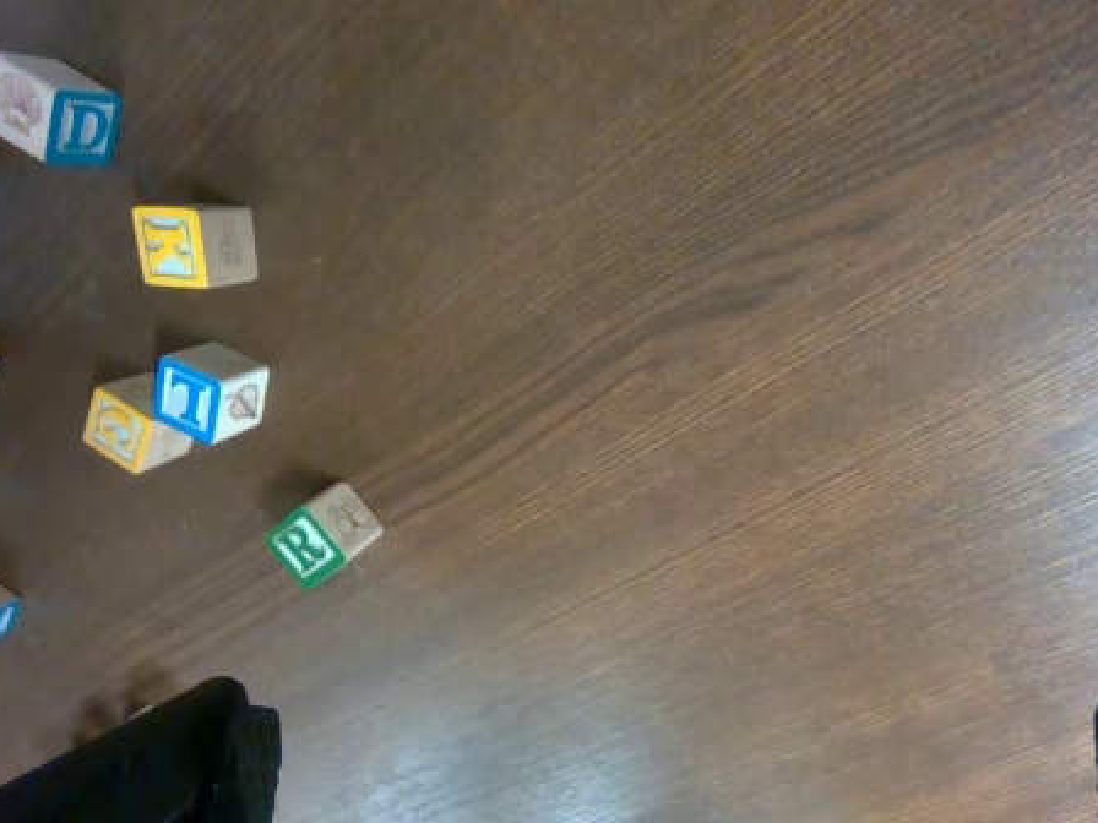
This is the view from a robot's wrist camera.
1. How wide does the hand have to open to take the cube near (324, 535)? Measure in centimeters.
3.0
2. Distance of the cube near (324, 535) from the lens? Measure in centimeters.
33.7
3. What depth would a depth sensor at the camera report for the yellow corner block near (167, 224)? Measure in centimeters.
30.5
